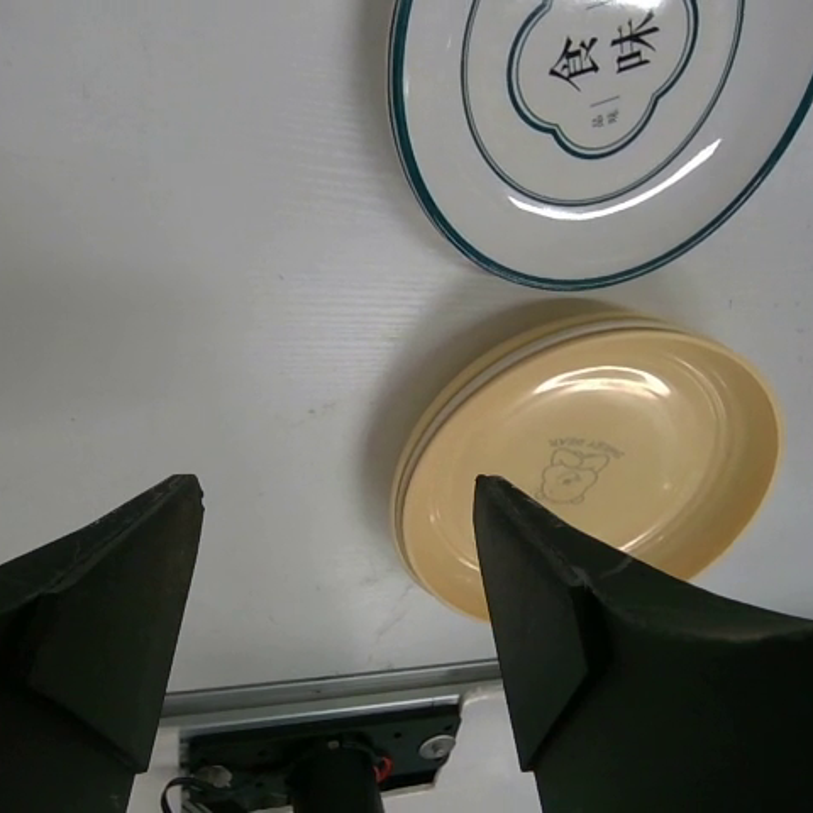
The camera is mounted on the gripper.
Q: With x increasing rightward, is the step dx from the image centre to the yellow plate at pixel (642,431) positive?
A: Yes.
Q: Starting at the middle of the photo, does the path to the white plate at pixel (581,136) head towards or away from the left border?
A: Away from.
Q: After a pan to centre the yellow plate at pixel (642,431) that stops halfway, on which side of centre does the yellow plate at pixel (642,431) remain, right or left?
A: Right.
